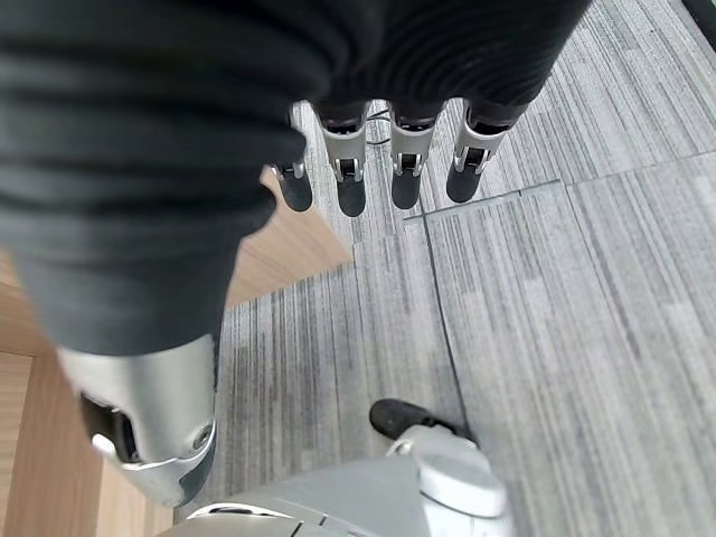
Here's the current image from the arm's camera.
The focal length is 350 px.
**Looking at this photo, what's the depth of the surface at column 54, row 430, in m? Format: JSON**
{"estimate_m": 0.685}

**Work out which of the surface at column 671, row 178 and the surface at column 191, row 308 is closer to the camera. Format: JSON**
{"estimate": "surface at column 191, row 308"}

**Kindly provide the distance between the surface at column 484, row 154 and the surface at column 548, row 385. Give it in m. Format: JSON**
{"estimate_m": 0.549}

